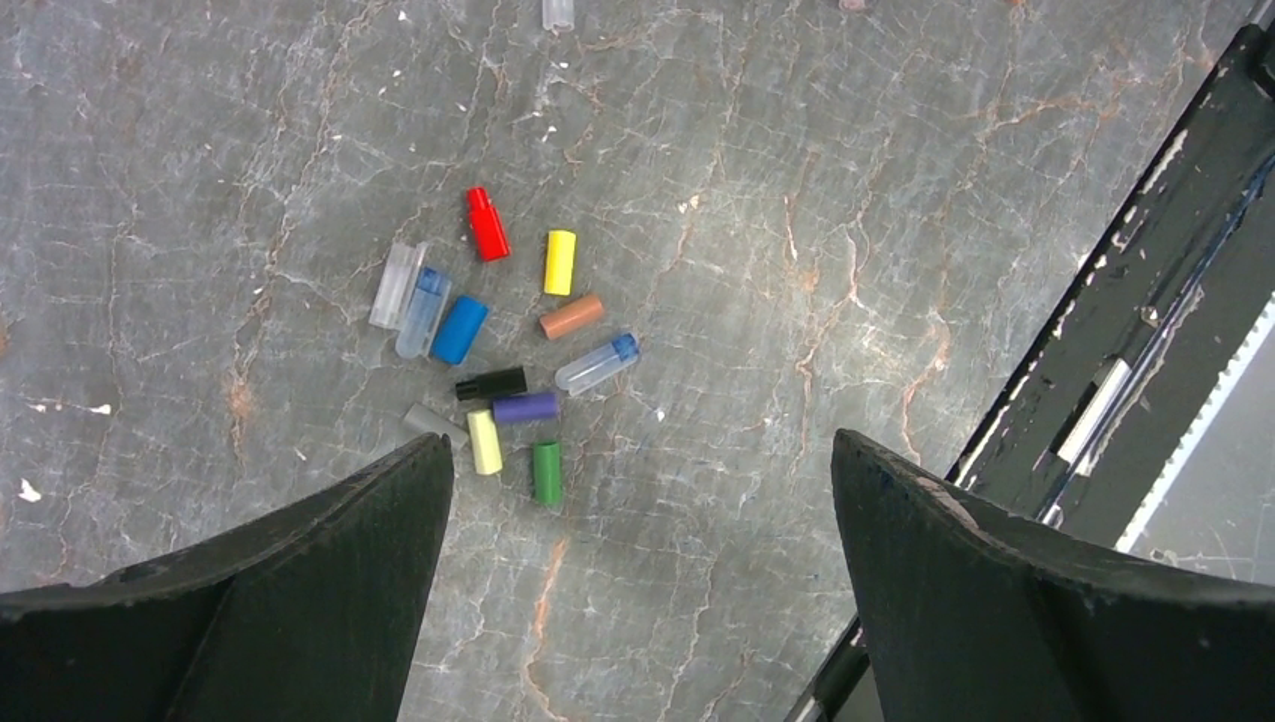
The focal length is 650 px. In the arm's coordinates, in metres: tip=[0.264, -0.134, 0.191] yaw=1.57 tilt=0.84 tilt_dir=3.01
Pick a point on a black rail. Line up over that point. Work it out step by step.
Black rail: pixel (1143, 316)
Going straight down, the gripper lands at: (592, 382)
Error right in the picture ~ 0.331 m
Error up in the picture ~ 0.030 m
Picture right, in the arm's axes = (cos(yaw), sin(yaw)) = (cos(1.57), sin(1.57)) = (0.001, 1.000)
Picture up, in the arm's axes = (-sin(yaw), cos(yaw)) = (-1.000, 0.001)
Move = error right * picture right + error up * picture up = 0.331 * (0.001, 1.000) + 0.030 * (-1.000, 0.001) = (-0.030, 0.331) m
New position = tip + move = (0.264, -0.134) + (-0.030, 0.331) = (0.234, 0.197) m
Distance to move = sqrt((-0.030)**2 + 0.331**2) = 0.332 m
Lined up before the move (within 0.02 m)? 0.332 >= 0.02, so no
